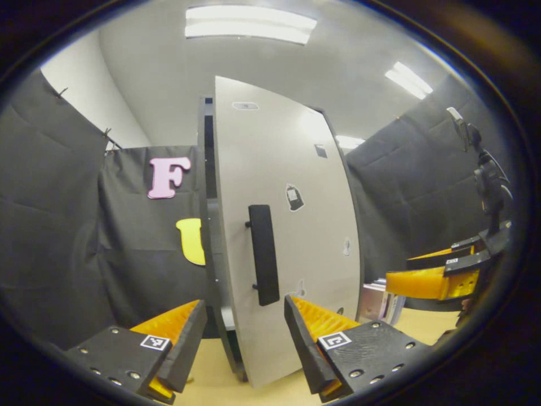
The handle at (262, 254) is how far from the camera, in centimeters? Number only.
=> 24.6
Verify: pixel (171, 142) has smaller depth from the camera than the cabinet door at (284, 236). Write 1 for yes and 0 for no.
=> 0
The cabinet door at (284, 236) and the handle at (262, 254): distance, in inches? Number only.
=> 2.2
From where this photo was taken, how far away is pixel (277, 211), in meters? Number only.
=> 0.288
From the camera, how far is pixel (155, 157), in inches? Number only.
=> 40.6
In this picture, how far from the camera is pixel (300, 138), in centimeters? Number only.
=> 36.5
